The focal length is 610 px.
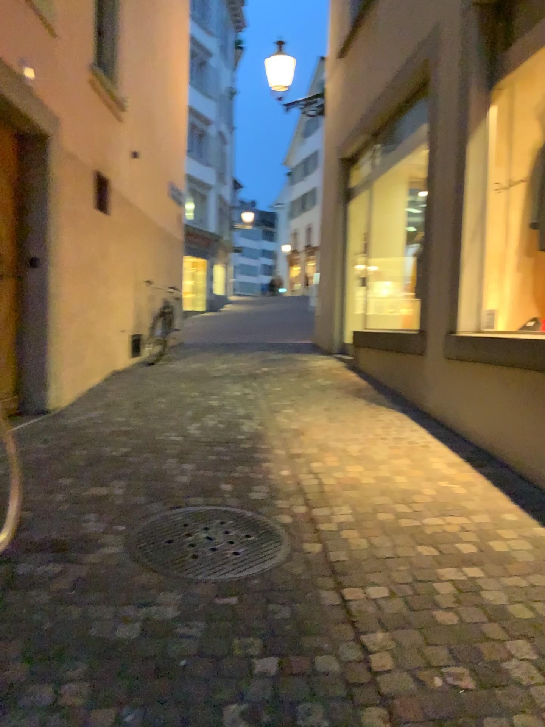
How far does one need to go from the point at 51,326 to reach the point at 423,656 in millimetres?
3596

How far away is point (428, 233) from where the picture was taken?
4555 mm

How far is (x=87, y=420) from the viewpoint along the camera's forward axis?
171 inches

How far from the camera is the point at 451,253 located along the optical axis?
4.47 meters

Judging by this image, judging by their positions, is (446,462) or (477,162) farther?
(477,162)

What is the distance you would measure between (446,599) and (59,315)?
3.51 metres

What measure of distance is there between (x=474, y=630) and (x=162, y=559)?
1.21 metres

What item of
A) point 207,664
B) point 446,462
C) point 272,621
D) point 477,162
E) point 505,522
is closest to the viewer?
point 207,664

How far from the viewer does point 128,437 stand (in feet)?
13.3

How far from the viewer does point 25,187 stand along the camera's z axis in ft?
14.4

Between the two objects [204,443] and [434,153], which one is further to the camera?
[434,153]

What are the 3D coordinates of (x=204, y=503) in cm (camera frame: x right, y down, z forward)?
(-34, 74, 307)

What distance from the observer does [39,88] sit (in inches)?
170

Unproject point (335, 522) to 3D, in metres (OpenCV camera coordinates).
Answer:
(0.31, 0.80, 2.92)

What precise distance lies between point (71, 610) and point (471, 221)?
3.67m

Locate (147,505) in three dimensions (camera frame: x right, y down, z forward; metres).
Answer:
(-0.61, 0.74, 2.98)

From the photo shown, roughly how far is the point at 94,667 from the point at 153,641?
20cm

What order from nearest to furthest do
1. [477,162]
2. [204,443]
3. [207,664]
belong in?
1. [207,664]
2. [204,443]
3. [477,162]

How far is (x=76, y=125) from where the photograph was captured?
478 centimetres

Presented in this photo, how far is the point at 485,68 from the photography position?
4355 mm

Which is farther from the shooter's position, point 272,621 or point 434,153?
point 434,153

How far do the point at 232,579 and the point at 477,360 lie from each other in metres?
2.29

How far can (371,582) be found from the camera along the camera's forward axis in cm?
237
